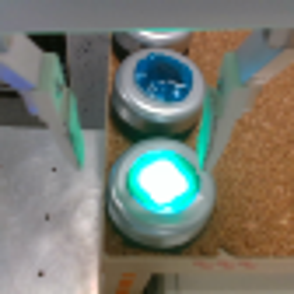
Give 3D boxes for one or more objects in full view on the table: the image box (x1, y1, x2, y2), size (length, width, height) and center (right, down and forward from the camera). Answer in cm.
1. round silver button: [108, 136, 214, 248]; [6.6, 6.3, 3.9]; [0.8, 3.2, 24.0] cm
2. round silver button: [112, 49, 206, 133]; [6.4, 5.9, 4.4]; [0.8, -3.6, 27.9] cm

